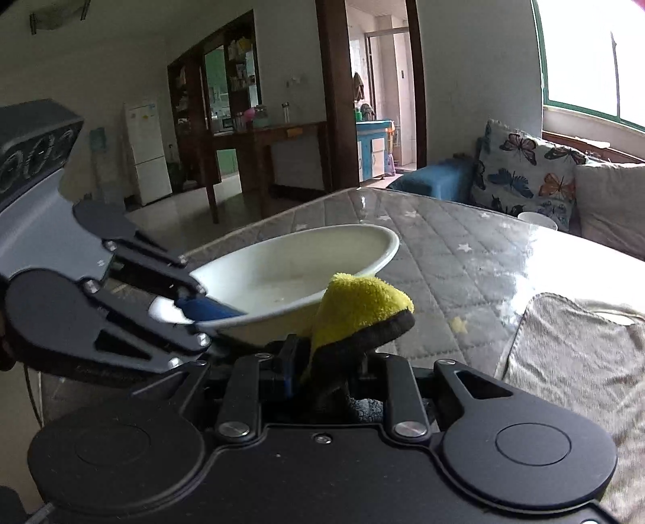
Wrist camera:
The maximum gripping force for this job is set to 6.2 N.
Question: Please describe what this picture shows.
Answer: A robotic gripper holds a fuzzy yellow item near a white basin on a table with a quilted grey cover, with a sofa and other rooms behind it.

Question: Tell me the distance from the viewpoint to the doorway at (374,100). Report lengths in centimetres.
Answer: 356.2 centimetres

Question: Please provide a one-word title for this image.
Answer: Cleaning

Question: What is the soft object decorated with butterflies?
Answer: A cushion

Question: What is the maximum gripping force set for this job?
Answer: The maximum gripping force is 6.2 N.

